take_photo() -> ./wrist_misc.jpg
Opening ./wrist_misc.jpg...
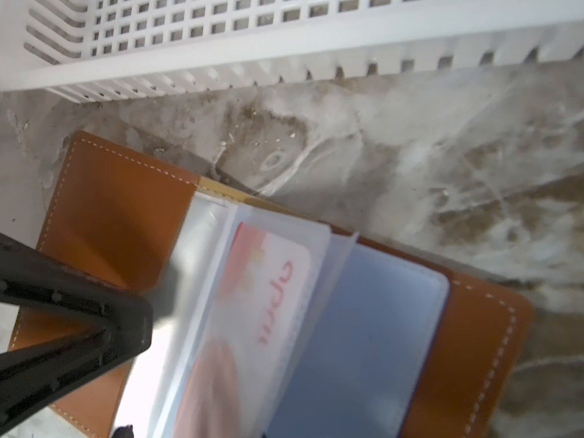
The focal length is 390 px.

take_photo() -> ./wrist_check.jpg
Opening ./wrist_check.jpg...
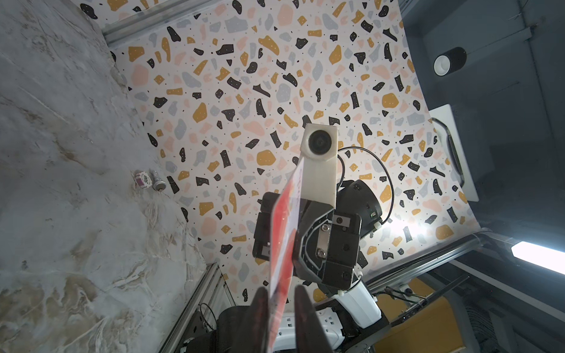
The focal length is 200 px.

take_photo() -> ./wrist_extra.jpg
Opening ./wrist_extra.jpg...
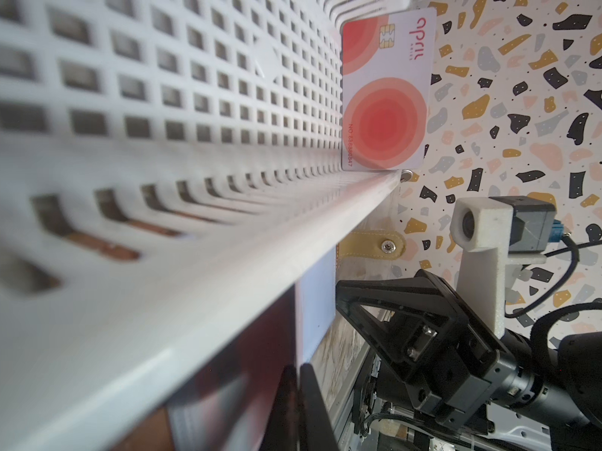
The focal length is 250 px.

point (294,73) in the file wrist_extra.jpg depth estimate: 0.117 m
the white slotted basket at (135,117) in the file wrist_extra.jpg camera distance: 0.057 m
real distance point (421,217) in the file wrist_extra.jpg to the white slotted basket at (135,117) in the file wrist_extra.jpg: 0.714 m
